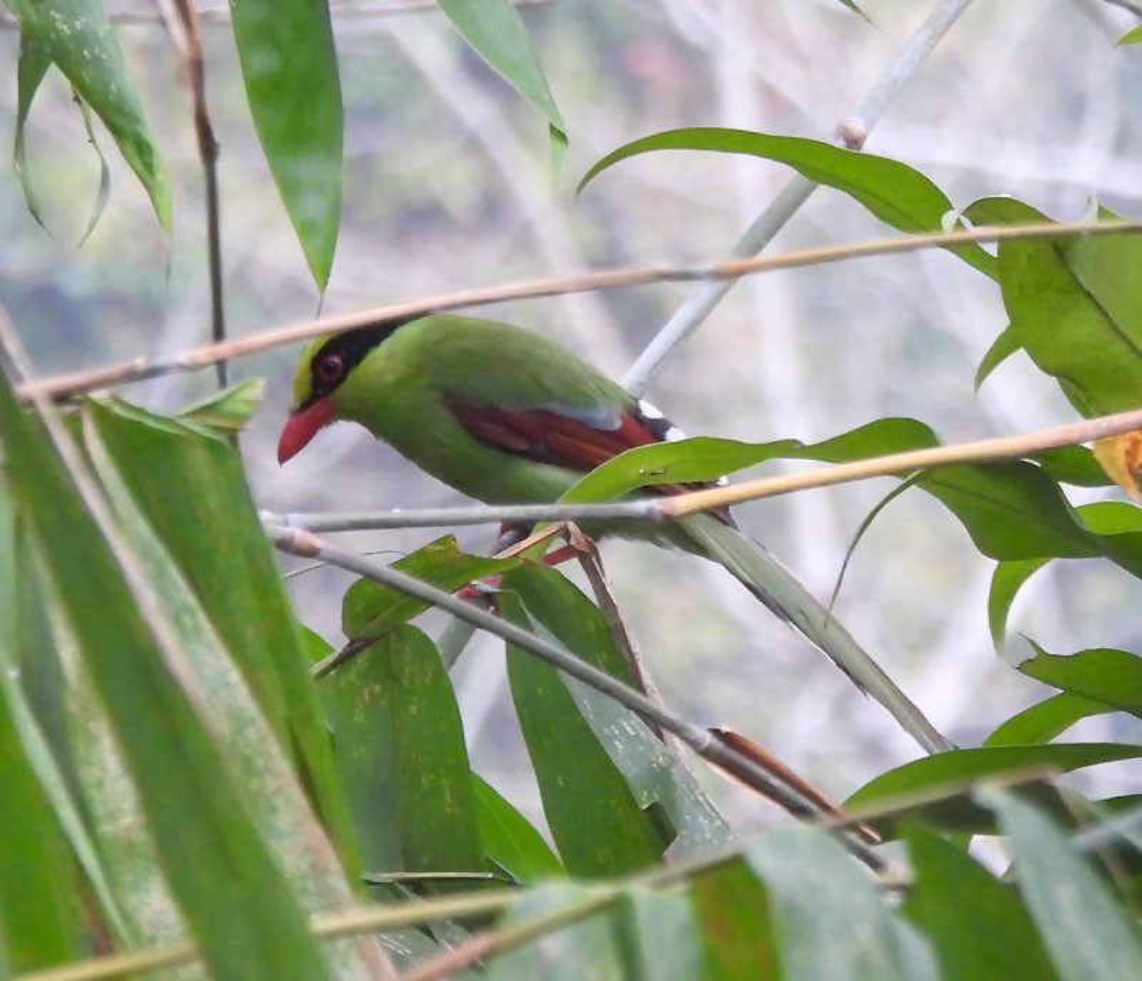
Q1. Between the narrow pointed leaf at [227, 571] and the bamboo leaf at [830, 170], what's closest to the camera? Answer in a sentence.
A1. The narrow pointed leaf sits closer.

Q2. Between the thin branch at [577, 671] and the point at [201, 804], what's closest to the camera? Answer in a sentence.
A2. The point at [201, 804] sits closer.

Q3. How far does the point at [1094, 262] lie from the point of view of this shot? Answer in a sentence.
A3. Its depth is about 1064 millimetres.

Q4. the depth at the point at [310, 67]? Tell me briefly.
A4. 1045 millimetres or so.

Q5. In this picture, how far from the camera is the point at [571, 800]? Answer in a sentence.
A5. It's 1096 millimetres away.

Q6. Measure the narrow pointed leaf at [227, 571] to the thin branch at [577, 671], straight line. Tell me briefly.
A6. Straight line: 178 millimetres.

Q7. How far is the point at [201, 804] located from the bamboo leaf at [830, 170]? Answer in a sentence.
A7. I get 526 millimetres.

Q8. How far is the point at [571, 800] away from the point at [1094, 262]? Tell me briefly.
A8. About 345 millimetres apart.

